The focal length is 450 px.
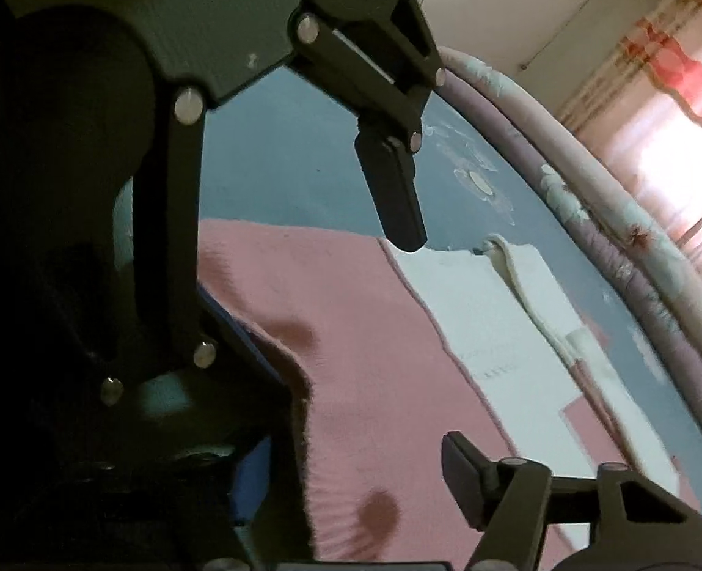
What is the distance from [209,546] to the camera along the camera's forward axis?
0.056 m

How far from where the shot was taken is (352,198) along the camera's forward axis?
329mm

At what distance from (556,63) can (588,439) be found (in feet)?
8.972

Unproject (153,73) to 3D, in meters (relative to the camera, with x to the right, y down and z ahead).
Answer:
(-0.041, -0.046, 0.082)

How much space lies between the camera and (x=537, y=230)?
734mm

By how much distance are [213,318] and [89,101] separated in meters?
0.064

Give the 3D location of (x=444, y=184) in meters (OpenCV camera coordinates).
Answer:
(0.110, -0.122, 0.525)

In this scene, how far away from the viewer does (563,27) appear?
2164mm

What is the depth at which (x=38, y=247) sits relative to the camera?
0.073 meters

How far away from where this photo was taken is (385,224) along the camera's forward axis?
6.82 inches

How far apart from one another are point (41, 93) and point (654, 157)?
2.712 m

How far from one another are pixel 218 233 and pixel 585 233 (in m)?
1.023

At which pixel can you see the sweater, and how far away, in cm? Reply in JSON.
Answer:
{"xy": [377, 354], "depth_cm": 22.0}

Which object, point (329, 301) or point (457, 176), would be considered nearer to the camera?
point (329, 301)

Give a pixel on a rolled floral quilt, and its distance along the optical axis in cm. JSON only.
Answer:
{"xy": [677, 305], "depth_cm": 85.7}

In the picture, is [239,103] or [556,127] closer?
[239,103]

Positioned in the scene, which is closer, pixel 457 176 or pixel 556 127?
pixel 457 176

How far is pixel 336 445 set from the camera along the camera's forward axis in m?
0.167

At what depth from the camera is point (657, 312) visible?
2.883ft
